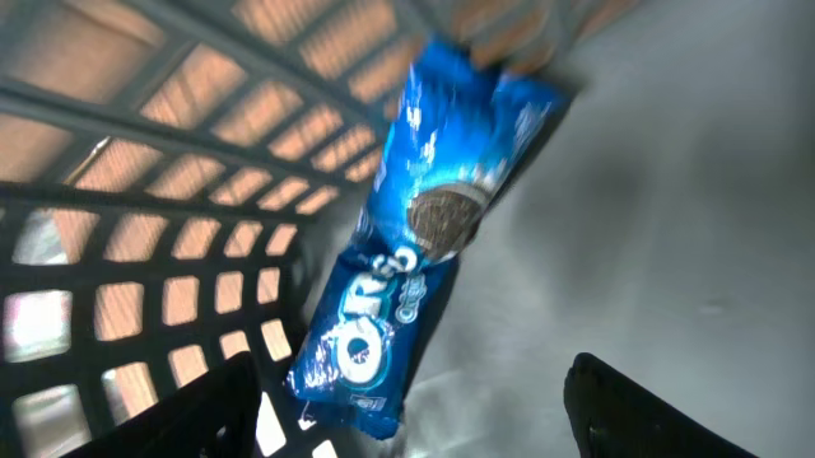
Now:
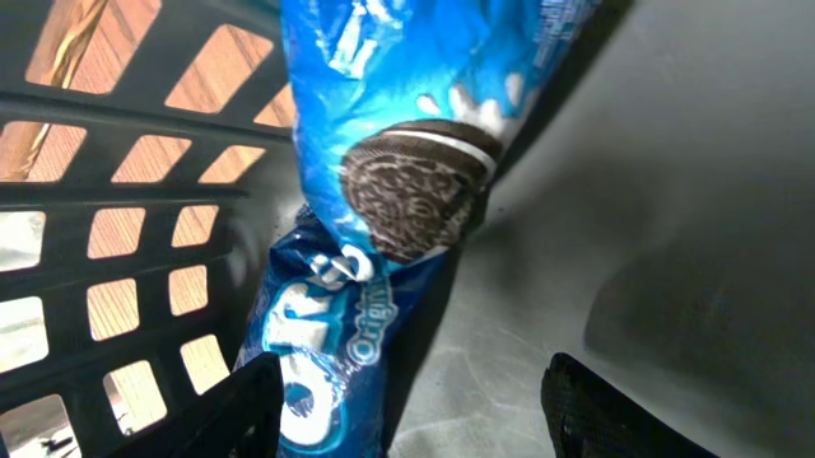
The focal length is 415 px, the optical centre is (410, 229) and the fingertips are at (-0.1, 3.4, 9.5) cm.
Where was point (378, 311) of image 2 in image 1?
[414, 291]
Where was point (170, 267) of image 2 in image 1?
[262, 267]
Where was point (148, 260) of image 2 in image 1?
[252, 260]
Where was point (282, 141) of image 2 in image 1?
[351, 190]
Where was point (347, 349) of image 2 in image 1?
[395, 314]
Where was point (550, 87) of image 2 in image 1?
[515, 163]
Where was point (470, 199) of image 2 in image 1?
[470, 225]
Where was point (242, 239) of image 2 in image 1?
[304, 253]
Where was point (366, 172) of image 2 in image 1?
[423, 207]
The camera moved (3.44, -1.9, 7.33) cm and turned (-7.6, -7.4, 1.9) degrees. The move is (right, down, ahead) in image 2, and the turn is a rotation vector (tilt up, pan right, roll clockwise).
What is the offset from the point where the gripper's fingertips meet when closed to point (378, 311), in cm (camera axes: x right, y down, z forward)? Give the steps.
In image 1: (414, 291)
Lens distortion: small
Corrected for the turn = (414, 291) rotated by (7.6, 7.4, -1.9) degrees = (469, 235)
Parallax in x = 469 - 378 = 91 px
Pixels from centre = 469 - 410 = 59 px
Depth = (focal length * move right - pixels from centre * move ahead) / parallax = (415 * 3.44 - 59 * 7.33) / 91 = (1427.6 - 432.47) / 91 = 995.13 / 91 = 10.9 cm
Right of the camera = (x - centre x) * depth / focal length = (378 - 410) * 10.9 / 415 = -0.8 cm
Down from the camera = (y - centre y) * depth / focal length = (311 - 229) * 10.9 / 415 = 2.2 cm
From the fingertips = (right, down, depth) - fingertips = (-0.8, 2.2, 10.9) - (-0.1, 3.4, 9.5) = (-0.7, -1.2, 1.4) cm
Between the fingers? no
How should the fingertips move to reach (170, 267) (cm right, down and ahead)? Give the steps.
In image 1: (262, 267)
Lens distortion: small
Corrected for the turn = (262, 267) rotated by (7.6, 7.4, -1.9) degrees = (321, 215)
Parallax in x = 321 - 170 = 151 px
Pixels from centre = 321 - 410 = -89 px
Depth = (focal length * move right - pixels from centre * move ahead) / parallax = (415 * 3.44 - (-89) * 7.33) / 151 = (1427.6 - (-652.37)) / 151 = 2079.97 / 151 = 13.8 cm
Right of the camera = (x - centre x) * depth / focal length = (170 - 410) * 13.8 / 415 = -8.0 cm
Down from the camera = (y - centre y) * depth / focal length = (267 - 229) * 13.8 / 415 = 1.3 cm
From the fingertips = (right, down, depth) - fingertips = (-8.0, 1.3, 13.8) - (-0.1, 3.4, 9.5) = (-7.9, -2.1, 4.3) cm
Between the fingers? no
